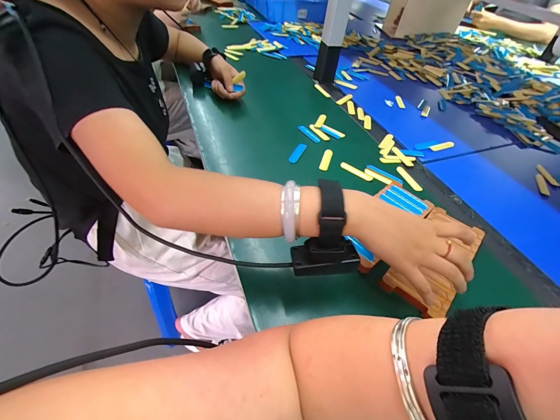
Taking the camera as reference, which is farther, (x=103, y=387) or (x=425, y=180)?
(x=425, y=180)

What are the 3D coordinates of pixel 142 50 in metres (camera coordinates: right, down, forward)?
(-0.257, -0.298, 0.504)

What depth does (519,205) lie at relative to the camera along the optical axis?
17.56 inches

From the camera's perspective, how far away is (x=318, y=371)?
183 mm

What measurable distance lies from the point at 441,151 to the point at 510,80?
18.80 inches

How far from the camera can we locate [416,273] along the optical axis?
276 millimetres

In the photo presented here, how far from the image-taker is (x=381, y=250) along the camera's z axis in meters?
0.276

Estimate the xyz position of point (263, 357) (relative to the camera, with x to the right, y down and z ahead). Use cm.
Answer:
(-1.2, 10.7, 19.7)

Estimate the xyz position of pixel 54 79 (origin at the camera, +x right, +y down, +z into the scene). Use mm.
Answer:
(-240, -139, 287)

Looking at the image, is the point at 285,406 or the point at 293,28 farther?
the point at 293,28

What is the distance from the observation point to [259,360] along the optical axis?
19.3 cm

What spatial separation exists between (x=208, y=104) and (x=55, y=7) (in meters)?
0.278

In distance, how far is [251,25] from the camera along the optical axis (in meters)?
0.997

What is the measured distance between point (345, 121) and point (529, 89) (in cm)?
56.2

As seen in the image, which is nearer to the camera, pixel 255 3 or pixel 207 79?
pixel 207 79

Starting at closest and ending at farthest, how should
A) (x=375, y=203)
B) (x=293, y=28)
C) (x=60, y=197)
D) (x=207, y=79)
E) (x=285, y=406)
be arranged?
(x=285, y=406), (x=375, y=203), (x=60, y=197), (x=207, y=79), (x=293, y=28)

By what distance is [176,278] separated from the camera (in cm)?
60.7

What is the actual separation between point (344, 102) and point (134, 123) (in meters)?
0.494

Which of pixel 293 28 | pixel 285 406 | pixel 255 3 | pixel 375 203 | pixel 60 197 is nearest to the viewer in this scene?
pixel 285 406

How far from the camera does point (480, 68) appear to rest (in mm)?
830

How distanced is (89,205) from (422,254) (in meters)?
0.538

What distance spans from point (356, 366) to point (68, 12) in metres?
0.545

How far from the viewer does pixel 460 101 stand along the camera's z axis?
68.6 cm
